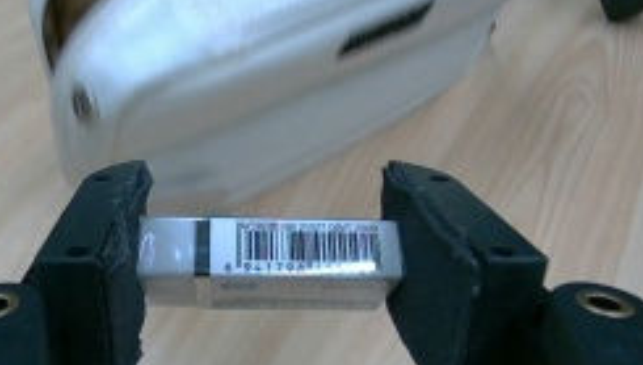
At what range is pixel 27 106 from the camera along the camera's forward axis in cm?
27.6

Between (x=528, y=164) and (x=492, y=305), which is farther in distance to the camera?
(x=528, y=164)

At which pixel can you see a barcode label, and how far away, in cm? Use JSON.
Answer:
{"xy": [269, 263], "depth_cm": 9.1}

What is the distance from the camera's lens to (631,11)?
344 mm

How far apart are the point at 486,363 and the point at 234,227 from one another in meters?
0.043

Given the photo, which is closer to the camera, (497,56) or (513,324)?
(513,324)

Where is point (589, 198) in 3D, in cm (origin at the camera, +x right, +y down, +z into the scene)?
(11.0, 0.7, 26.0)

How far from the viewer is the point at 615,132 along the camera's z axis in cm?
29.1

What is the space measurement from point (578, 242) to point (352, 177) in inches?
3.64

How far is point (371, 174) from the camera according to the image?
26.1cm

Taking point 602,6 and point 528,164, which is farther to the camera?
point 602,6

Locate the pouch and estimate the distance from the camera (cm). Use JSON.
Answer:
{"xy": [290, 32], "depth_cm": 16.9}

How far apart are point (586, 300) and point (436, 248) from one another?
0.067 ft

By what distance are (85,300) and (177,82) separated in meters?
0.095

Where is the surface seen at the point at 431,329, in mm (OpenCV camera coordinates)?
(16, 22, 89)

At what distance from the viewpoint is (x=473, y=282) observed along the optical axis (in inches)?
3.10

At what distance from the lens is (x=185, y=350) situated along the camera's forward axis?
19.3cm

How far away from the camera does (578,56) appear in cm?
33.4

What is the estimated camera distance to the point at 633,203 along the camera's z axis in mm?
261
